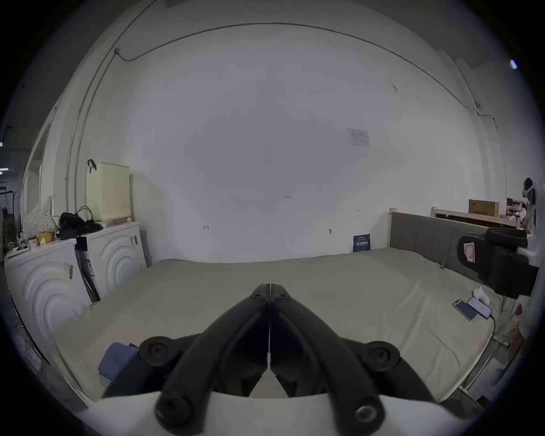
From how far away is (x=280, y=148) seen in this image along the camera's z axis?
45.01 inches

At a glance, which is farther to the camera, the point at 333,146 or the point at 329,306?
the point at 333,146

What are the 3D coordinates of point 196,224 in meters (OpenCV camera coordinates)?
(-0.595, 0.049, 1.174)

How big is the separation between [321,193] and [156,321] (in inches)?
50.15

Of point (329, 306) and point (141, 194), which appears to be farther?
point (141, 194)

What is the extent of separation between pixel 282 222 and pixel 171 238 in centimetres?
93.2

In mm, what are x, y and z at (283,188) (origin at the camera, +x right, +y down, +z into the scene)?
(76, -221, 1177)

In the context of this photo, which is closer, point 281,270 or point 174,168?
point 281,270

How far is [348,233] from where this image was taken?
1.236 metres

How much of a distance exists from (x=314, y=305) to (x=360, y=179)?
1.070m

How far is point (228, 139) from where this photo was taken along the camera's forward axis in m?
1.116

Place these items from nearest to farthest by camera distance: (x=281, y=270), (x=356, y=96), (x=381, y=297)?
1. (x=381, y=297)
2. (x=281, y=270)
3. (x=356, y=96)

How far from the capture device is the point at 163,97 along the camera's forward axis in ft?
3.347

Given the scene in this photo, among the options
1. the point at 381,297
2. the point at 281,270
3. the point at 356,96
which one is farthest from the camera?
the point at 356,96

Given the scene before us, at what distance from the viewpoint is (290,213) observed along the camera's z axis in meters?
1.198

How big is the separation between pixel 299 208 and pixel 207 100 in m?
1.213

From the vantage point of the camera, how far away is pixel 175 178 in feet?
3.698

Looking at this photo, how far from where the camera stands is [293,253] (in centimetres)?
122.7

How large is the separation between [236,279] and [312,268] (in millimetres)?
463

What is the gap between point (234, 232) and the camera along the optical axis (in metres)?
1.192

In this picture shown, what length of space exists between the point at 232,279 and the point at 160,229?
82.5cm

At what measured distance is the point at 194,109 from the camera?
1065mm

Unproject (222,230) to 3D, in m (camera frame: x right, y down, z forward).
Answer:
(-0.384, 0.091, 1.188)
